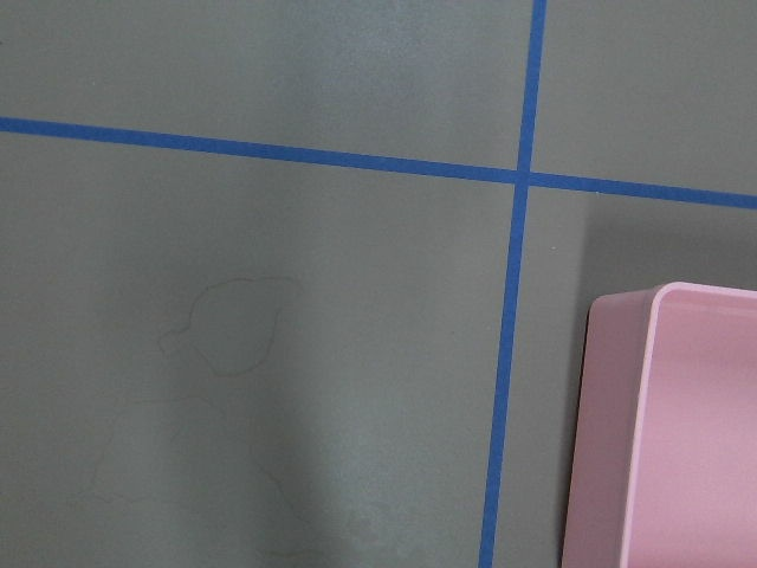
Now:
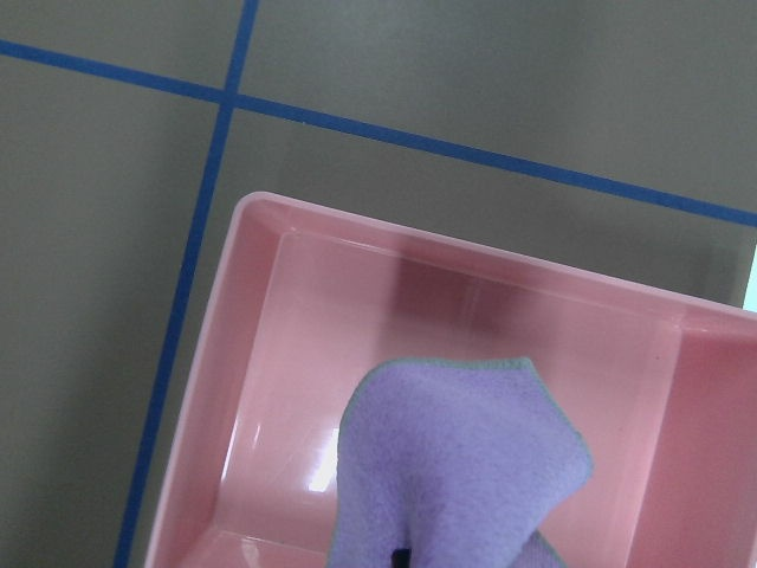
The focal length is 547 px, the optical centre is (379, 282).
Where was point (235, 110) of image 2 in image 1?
[530, 188]
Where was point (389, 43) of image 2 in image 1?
[665, 106]
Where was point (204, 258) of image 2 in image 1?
[519, 335]
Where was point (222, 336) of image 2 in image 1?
[628, 421]
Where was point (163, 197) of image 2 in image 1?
[473, 281]
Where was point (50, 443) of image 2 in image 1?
[394, 535]
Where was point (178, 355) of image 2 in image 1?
[506, 433]
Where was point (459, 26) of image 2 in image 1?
[727, 83]
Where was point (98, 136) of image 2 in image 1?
[404, 230]
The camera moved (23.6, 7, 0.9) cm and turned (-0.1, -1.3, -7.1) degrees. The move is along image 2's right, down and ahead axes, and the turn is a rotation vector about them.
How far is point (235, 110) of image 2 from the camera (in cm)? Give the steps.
Same point in image 1: (530, 188)
Lens distortion: small
Without the rotation = (530, 188) rotated by (0.1, 1.3, 7.1) degrees = (554, 207)
Disparity in x = 554 - 235 = 319 px
Pixels from centre = 554 - 379 = 175 px
Depth = (focal length * move right - pixels from centre * move ahead) / disparity = (547 * 23.6 - 175 * 0.9) / 319 = (12909.2 - 157.5) / 319 = 12751.7 / 319 = 40.0 cm
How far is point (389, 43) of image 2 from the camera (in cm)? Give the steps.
Same point in image 1: (665, 106)
Lens distortion: small
Without the rotation = (665, 106) rotated by (0.1, 1.3, 7.1) degrees = (701, 141)
Disparity in x = 701 - 389 = 312 px
Pixels from centre = 701 - 379 = 322 px
Depth = (focal length * move right - pixels from centre * move ahead) / disparity = (547 * 23.6 - 322 * 0.9) / 312 = (12909.2 - 289.8) / 312 = 12619.4 / 312 = 40.4 cm
